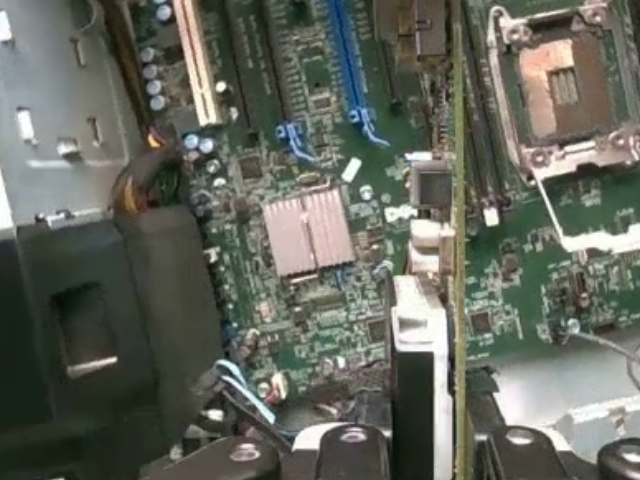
Q: Say whether pixel [286, 223] is located less than 21 centimeters from the camera that shot this.
A: no
Q: I'd like to know how much farther pixel [487, 65] is than pixel [47, 419] from where the camera is. [centimeters]
A: 10.6 centimeters
Q: Tell me the distance from the camera to pixel [76, 71]. [centimeters]
A: 31.3 centimeters
Q: What's the depth to pixel [126, 174]? [centimeters]
A: 31.1 centimeters
Q: Say the depth of pixel [329, 203]. [centimeters]
A: 36.6 centimeters
Q: Quick one: depth of pixel [573, 390]? [centimeters]
A: 38.0 centimeters
Q: How far is pixel [126, 174] located from pixel [47, 419]? [centimeters]
A: 11.6 centimeters
